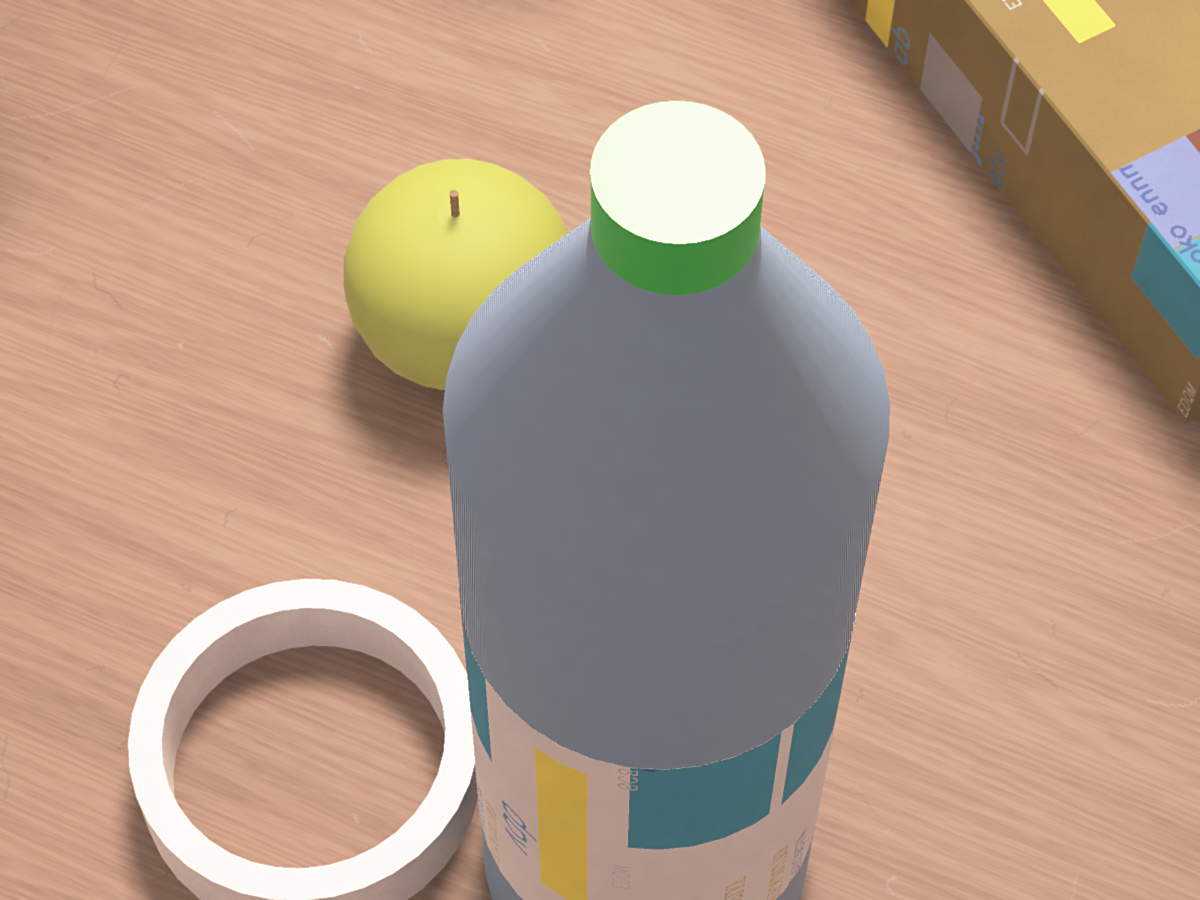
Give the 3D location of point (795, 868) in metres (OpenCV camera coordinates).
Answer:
(0.049, 0.106, 0.683)

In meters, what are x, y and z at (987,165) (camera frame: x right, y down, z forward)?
(0.121, -0.089, 0.842)

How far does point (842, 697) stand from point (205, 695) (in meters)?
0.18

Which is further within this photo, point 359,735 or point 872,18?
point 872,18

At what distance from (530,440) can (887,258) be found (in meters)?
0.35

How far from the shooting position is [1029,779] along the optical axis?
2.441 feet

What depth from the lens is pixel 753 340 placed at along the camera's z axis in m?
0.49

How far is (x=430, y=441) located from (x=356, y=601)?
0.234 ft

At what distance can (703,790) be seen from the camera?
590 mm

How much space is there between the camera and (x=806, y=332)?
500 mm

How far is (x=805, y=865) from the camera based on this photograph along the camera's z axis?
0.70 meters

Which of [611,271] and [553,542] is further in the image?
[553,542]

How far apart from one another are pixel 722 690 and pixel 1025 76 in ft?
1.01

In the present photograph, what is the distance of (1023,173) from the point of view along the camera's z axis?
82.2cm

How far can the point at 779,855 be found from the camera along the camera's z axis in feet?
2.15

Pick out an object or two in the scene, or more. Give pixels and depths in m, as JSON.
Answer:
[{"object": "bottle", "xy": [660, 531], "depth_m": 0.502}]

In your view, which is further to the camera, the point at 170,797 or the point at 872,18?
the point at 872,18

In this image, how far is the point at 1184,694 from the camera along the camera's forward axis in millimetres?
757
